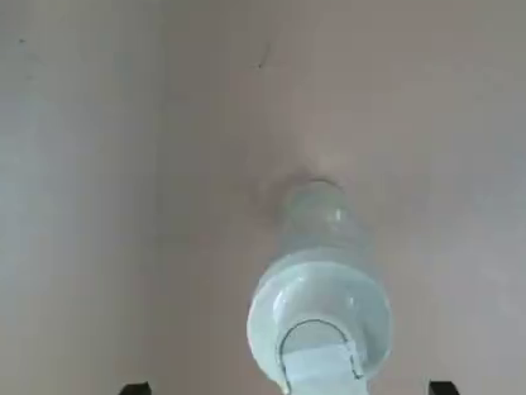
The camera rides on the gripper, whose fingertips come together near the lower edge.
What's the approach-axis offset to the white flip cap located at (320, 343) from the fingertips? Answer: Something like 0.015 meters.
